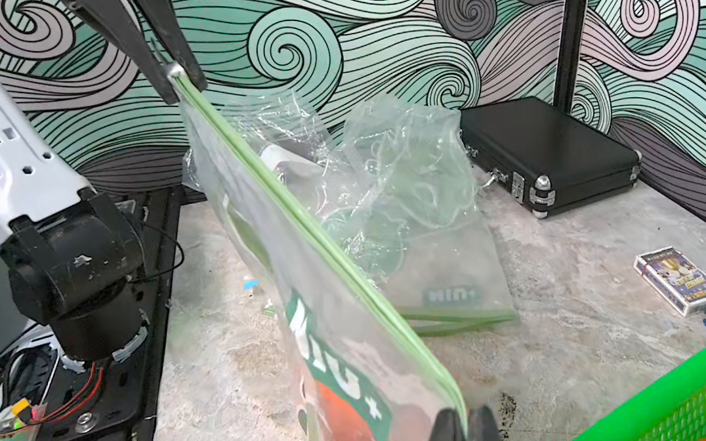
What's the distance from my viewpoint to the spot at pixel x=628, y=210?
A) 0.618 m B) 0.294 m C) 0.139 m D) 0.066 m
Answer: A
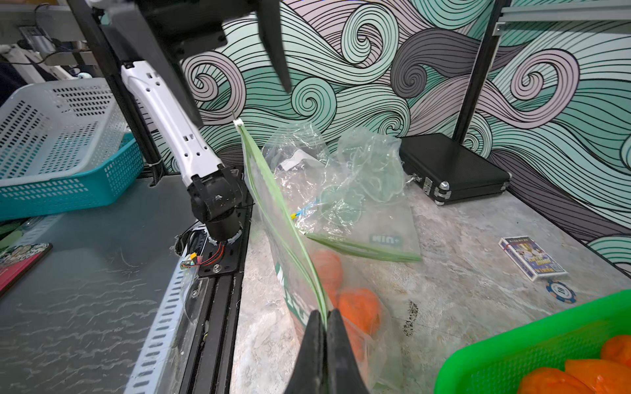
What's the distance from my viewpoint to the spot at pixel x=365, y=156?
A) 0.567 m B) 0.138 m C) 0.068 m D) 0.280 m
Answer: A
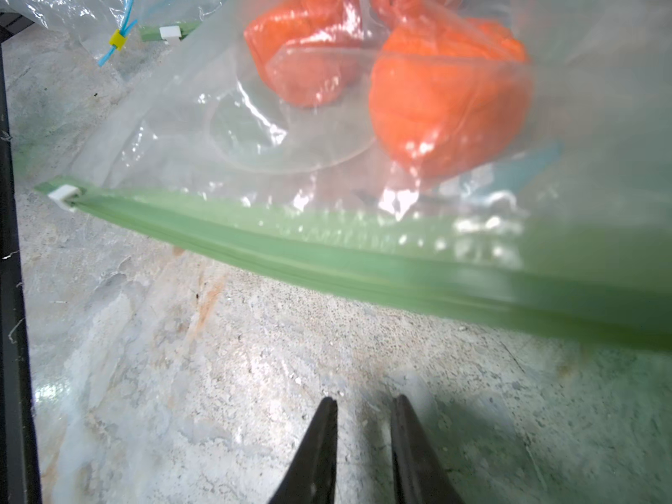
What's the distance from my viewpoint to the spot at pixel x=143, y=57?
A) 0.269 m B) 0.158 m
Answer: A
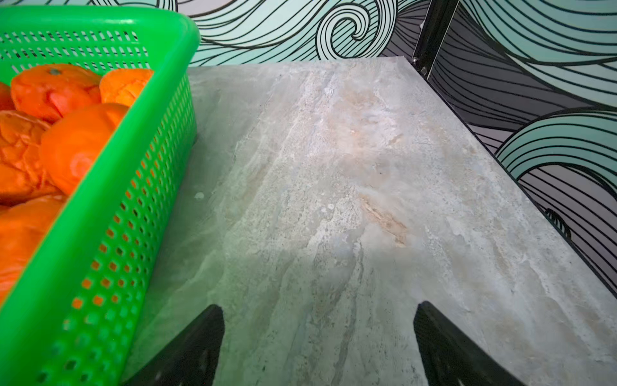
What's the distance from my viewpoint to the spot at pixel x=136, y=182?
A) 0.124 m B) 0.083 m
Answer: A
